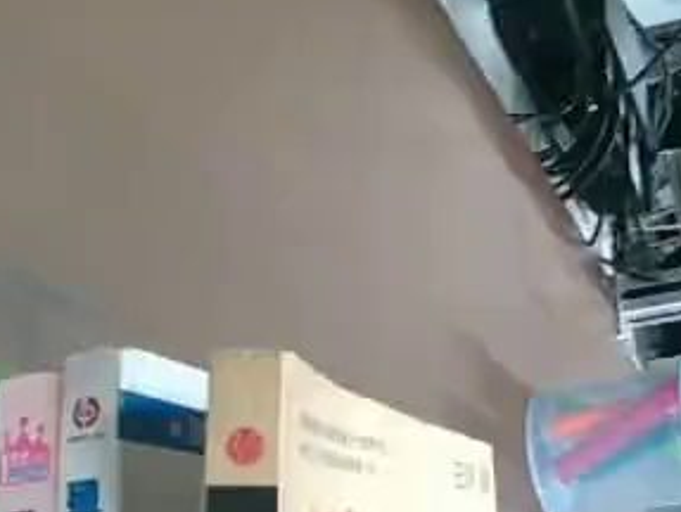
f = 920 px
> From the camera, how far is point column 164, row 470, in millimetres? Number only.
179
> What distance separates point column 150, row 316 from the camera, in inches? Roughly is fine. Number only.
10
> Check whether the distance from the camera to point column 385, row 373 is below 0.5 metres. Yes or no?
Yes.
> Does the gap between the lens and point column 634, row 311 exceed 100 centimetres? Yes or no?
No.
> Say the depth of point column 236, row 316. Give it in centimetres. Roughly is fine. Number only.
30
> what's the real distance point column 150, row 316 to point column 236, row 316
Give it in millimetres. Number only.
40
